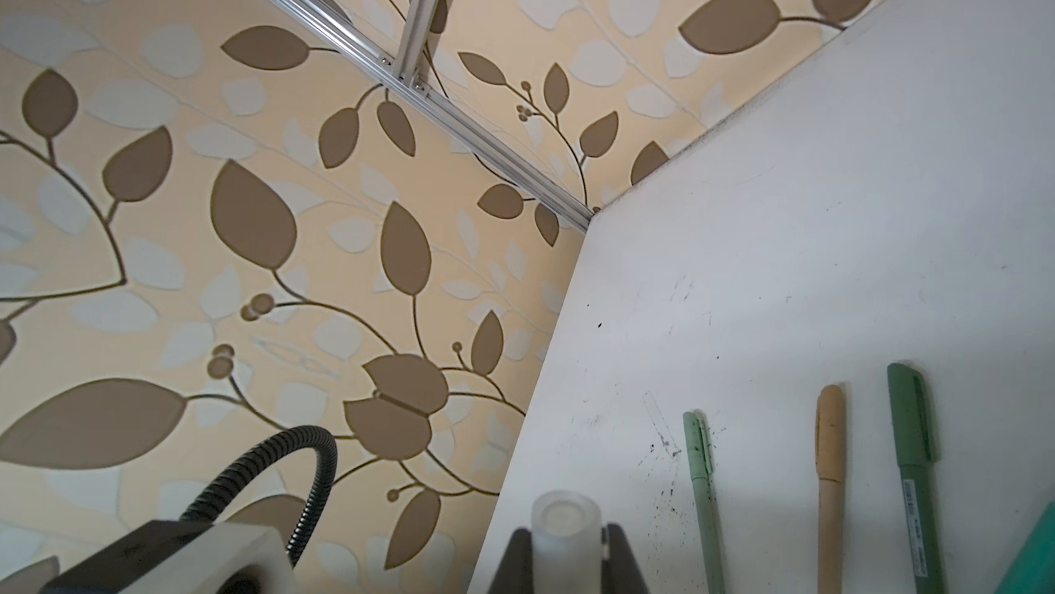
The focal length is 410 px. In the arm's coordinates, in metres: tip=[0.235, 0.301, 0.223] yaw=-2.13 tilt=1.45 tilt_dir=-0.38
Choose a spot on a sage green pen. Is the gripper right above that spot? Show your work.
Sage green pen: at (693, 424)
Going straight down, the gripper lands at: (563, 553)
Gap right in the image ~ -0.090 m, after correcting for the viewing angle (in raw pixels, the point is right of the landing spot)
Gap up in the image ~ 0.184 m
Image right, in the arm's axes = (cos(yaw), sin(yaw)) = (cos(-2.13), sin(-2.13)) = (-0.531, -0.848)
Image up, in the arm's axes = (-sin(yaw), cos(yaw)) = (0.848, -0.531)
Move = gap right * image right + gap up * image up = -0.090 * (-0.531, -0.848) + 0.184 * (0.848, -0.531) = (0.204, -0.021) m
Goal = tip + move = (0.235, 0.301) + (0.204, -0.021) = (0.439, 0.280) m
Distance to move = sqrt(0.204**2 + (-0.021)**2) = 0.205 m
Lined up (within 0.02 m)? 0.205 >= 0.02, so no
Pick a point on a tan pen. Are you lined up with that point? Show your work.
Tan pen: at (831, 401)
Going straight down, the gripper lands at: (563, 553)
Gap right in the image ~ 0.013 m
Gap up in the image ~ 0.140 m
Image right, in the arm's axes = (cos(yaw), sin(yaw)) = (cos(-2.13), sin(-2.13)) = (-0.531, -0.848)
Image up, in the arm's axes = (-sin(yaw), cos(yaw)) = (0.848, -0.531)
Move = gap right * image right + gap up * image up = 0.013 * (-0.531, -0.848) + 0.140 * (0.848, -0.531) = (0.112, -0.085) m
Goal = tip + move = (0.235, 0.301) + (0.112, -0.085) = (0.347, 0.216) m
Distance to move = sqrt(0.112**2 + (-0.085)**2) = 0.141 m
Lined up (within 0.02 m)? 0.141 >= 0.02, so no
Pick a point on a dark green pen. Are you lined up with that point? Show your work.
Dark green pen: at (905, 380)
Going straight down, the gripper lands at: (563, 553)
Gap right in the image ~ 0.052 m
Gap up in the image ~ 0.128 m
Image right, in the arm's axes = (cos(yaw), sin(yaw)) = (cos(-2.13), sin(-2.13)) = (-0.531, -0.848)
Image up, in the arm's axes = (-sin(yaw), cos(yaw)) = (0.848, -0.531)
Move = gap right * image right + gap up * image up = 0.052 * (-0.531, -0.848) + 0.128 * (0.848, -0.531) = (0.081, -0.112) m
Goal = tip + move = (0.235, 0.301) + (0.081, -0.112) = (0.316, 0.189) m
Distance to move = sqrt(0.081**2 + (-0.112)**2) = 0.138 m
Lined up (within 0.02 m)? 0.138 >= 0.02, so no
